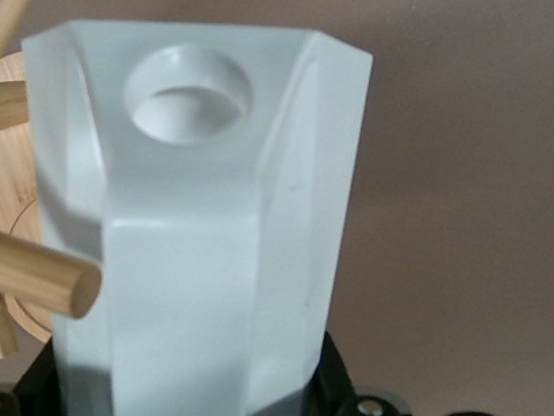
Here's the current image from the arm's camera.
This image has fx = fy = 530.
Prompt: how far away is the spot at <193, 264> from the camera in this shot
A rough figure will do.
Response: About 10cm

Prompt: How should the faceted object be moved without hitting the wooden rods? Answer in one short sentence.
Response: Hold it firmly and move it slowly to the right, away from the rods.

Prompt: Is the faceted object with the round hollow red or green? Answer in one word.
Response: White

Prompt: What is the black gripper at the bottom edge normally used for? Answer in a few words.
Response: Grasping and holding objects

